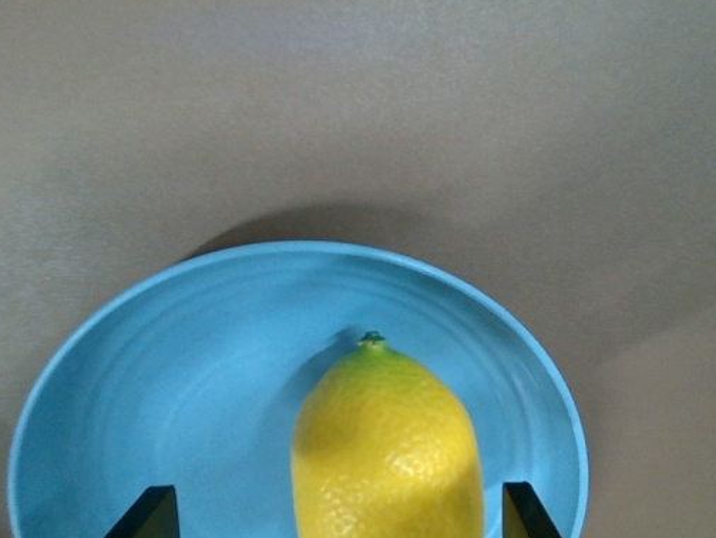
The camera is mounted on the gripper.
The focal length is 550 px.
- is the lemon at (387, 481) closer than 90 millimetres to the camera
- No
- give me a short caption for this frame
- Wrist-camera view of a lemon on a blue plate between gripper fingertips.
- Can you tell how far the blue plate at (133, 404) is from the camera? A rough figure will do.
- 204 millimetres
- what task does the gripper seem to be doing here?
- It looks like the gripper is picking up a lemon from a blue plate or placing it there.
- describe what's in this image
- A yellow lemon with a greenish stem end sits on a round blue plate on a grayish-brown surface, with two dark gripper fingertips at the bottom edge.
